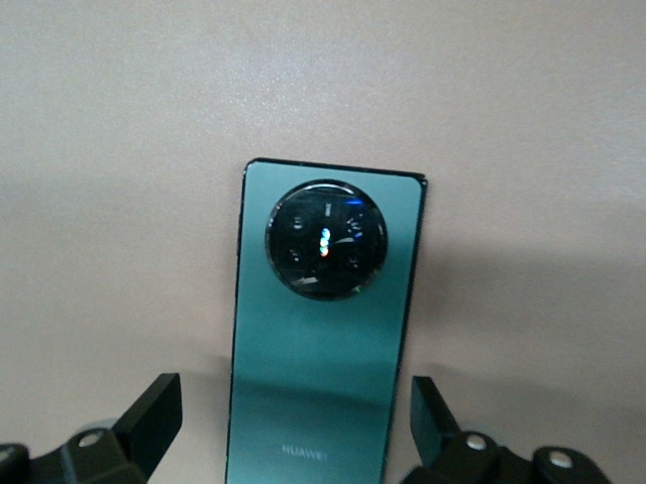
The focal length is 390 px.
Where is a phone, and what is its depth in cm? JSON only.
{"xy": [328, 236], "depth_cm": 14.9}
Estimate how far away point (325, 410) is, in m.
0.17
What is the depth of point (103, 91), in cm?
16.5
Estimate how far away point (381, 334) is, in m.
0.16
